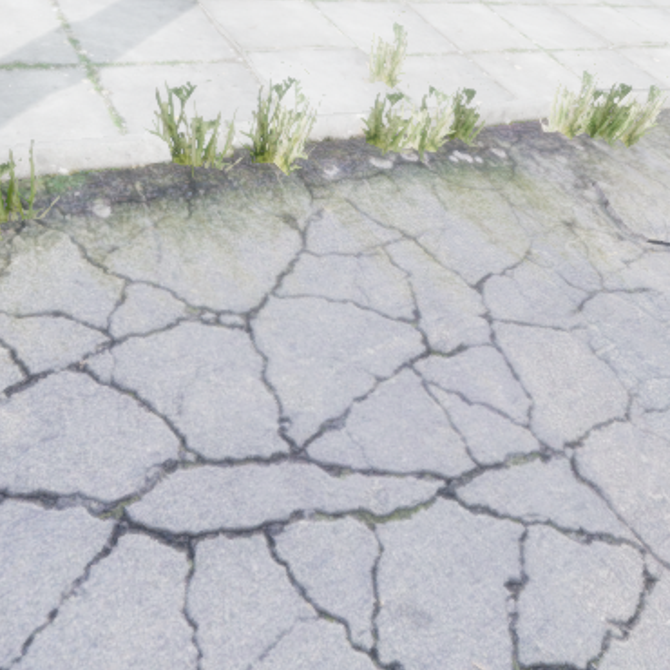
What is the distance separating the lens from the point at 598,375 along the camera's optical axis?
2.73 metres

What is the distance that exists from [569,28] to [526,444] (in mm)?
5396

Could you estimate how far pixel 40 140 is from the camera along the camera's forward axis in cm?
323

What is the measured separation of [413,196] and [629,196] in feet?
5.06

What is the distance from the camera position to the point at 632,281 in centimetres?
327

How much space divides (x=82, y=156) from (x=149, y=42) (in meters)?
1.54

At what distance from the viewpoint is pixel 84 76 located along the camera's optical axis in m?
3.70

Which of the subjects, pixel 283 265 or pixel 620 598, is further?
pixel 283 265

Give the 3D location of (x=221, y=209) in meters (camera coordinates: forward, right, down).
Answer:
(3.10, -0.57, -0.65)

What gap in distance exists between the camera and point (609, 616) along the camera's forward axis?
1961 millimetres

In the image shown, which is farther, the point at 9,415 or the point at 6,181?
the point at 6,181

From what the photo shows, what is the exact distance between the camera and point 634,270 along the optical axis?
335 cm

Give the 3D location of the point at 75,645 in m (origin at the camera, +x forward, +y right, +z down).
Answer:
(1.72, -0.73, 0.89)

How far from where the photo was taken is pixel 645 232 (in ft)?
11.7

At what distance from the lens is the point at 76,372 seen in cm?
232

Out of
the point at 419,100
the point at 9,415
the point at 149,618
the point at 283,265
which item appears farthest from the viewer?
the point at 419,100

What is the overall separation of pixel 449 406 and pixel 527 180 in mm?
2069

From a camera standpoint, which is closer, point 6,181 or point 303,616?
point 303,616

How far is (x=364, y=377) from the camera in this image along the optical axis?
8.24 feet

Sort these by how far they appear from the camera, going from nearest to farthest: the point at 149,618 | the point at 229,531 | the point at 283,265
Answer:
the point at 149,618 < the point at 229,531 < the point at 283,265

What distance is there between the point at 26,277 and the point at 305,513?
1.56 m

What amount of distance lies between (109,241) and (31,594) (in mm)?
1580

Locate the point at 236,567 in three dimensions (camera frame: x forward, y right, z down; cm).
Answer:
(192, -31, 76)
